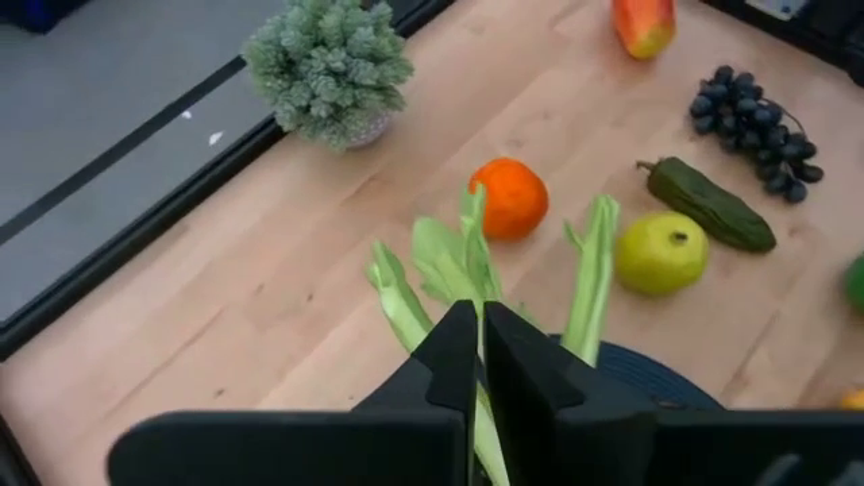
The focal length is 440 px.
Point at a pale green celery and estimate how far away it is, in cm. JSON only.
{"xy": [596, 247], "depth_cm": 24.8}
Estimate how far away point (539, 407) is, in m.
0.062
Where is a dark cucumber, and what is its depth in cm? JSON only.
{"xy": [682, 188], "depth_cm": 40.9}
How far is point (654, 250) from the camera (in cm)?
35.3
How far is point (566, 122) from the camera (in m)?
0.478
